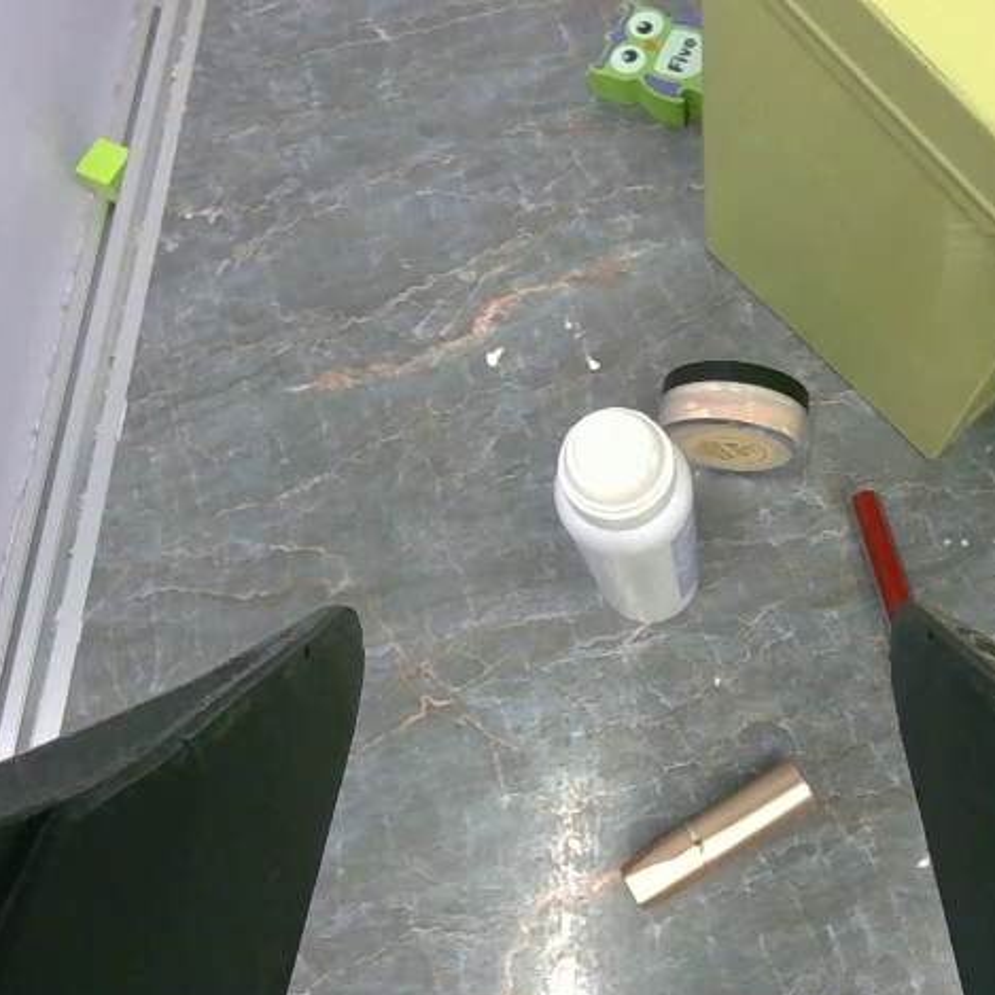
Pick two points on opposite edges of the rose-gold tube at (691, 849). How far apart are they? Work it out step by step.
Physical size ≈ 7.9 cm
Edge pixels: (628, 891), (802, 777)
Size in the image = √((802 - 628)² + (891 - 777)²) = 208 px
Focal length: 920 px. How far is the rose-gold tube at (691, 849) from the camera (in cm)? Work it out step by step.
Depth = focal length · physical size / size in the image = 920 · 7.9 / 208 = 34.9 cm
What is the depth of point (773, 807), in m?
0.352
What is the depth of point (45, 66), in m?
0.506
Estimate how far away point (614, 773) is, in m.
0.378
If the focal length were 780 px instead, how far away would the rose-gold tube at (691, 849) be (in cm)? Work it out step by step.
Depth = focal length · physical size / size in the image = 780 · 7.9 / 208 = 29.6 cm
